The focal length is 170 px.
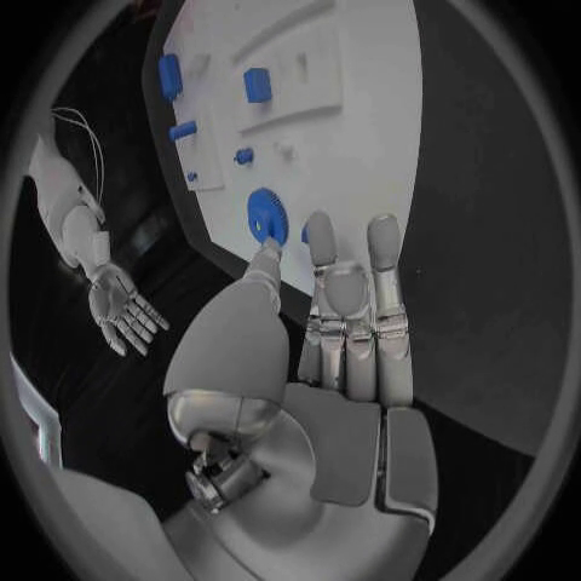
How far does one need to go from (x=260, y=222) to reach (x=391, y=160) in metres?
0.15

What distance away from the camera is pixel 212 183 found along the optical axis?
0.24 meters

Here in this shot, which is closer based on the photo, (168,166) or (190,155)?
(190,155)

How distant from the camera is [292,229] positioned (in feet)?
0.62

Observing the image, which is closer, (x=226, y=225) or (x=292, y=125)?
(x=292, y=125)

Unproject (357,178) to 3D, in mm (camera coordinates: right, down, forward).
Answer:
(51, -73, 115)

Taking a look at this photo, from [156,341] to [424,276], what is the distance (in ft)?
3.91

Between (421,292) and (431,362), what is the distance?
90 mm

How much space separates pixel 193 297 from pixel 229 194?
38.79 inches

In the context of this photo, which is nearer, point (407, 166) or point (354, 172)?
point (407, 166)

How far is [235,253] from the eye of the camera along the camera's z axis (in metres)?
0.33

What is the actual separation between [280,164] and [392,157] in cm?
10.7

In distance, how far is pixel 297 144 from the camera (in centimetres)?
12.8

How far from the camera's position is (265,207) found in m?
0.17

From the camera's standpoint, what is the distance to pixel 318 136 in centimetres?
11.3

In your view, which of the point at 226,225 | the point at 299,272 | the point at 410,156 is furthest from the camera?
the point at 226,225

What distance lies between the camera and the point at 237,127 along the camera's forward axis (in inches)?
5.97

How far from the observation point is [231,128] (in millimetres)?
158

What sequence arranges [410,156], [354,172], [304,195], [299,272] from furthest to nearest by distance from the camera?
[299,272]
[304,195]
[354,172]
[410,156]

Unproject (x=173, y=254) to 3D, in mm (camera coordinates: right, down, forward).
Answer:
(-1017, -246, 1151)

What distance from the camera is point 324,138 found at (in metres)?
0.11

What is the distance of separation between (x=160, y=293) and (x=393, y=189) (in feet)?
4.92

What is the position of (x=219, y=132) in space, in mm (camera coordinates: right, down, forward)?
(-102, -174, 171)
